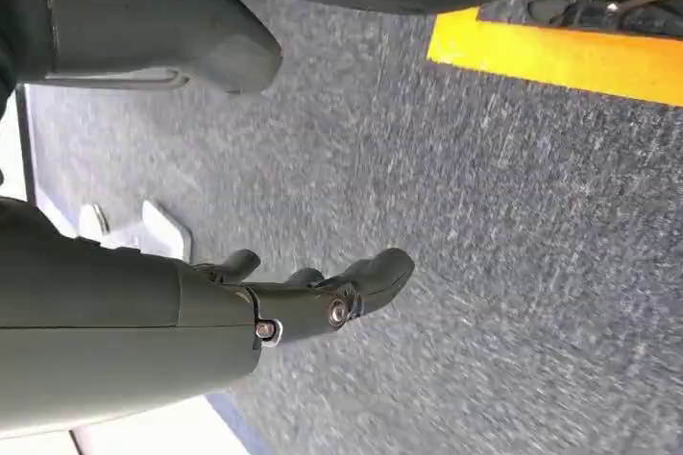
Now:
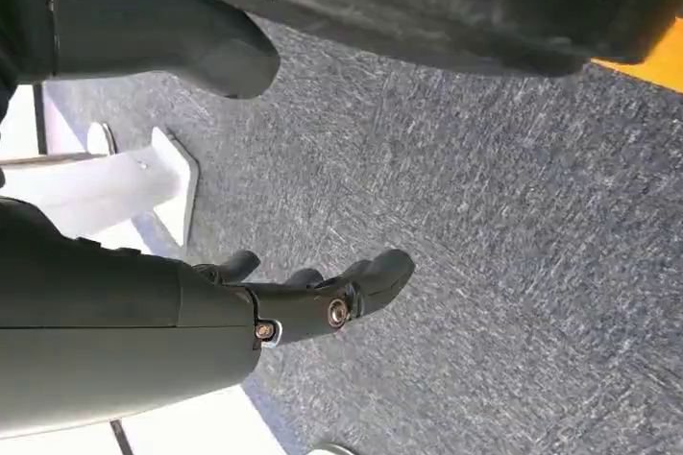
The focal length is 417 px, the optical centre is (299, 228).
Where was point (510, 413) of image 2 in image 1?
[540, 444]
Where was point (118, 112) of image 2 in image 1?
[109, 194]
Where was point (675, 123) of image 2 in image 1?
[633, 126]
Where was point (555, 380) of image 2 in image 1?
[579, 400]
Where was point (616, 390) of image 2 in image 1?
[643, 400]
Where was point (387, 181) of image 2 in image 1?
[375, 222]
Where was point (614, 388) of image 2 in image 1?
[640, 398]
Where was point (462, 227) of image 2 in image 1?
[455, 255]
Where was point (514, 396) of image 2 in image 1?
[541, 425]
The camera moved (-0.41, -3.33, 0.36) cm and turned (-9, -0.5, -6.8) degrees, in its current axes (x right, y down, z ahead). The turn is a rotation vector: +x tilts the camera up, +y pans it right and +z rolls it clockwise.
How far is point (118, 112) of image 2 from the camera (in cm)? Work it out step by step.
In image 1: (109, 194)
Lens distortion: small
Corrected for the turn = (109, 194) rotated by (9, 0.5, 6.8) degrees = (117, 104)
Parallax in y = 104 − 112 = -8 px, too small to triangulate
Depth ≈ 200.6 cm
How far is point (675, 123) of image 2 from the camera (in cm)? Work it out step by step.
In image 1: (633, 126)
Lens distortion: small
Corrected for the turn = (633, 126) rotated by (9, 0.5, 6.8) degrees = (669, 96)
Parallax in y = 96 − 123 = -27 px
Pixels from centre = 96 − 228 = -132 px
Depth = (focal length × move down − pixels from centre × move ahead) / parallax = (417 × (-3.33) − (-132) × 0.36) / (-27) = (-1388.61 − (-47.52)) / (-27) = -1341.09 / (-27) = 49.7 cm
